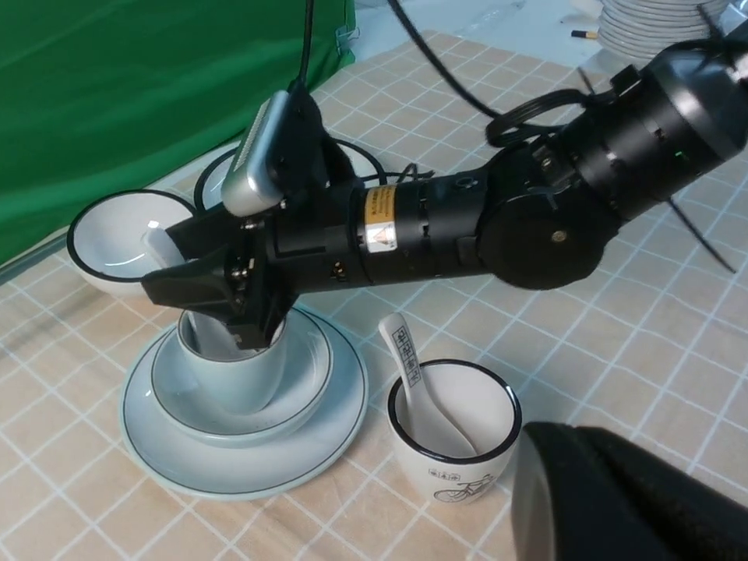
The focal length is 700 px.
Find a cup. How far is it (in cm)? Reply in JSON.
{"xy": [239, 380], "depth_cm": 45.5}
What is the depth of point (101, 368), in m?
0.56
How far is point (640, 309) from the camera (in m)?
0.57
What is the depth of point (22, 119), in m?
0.62
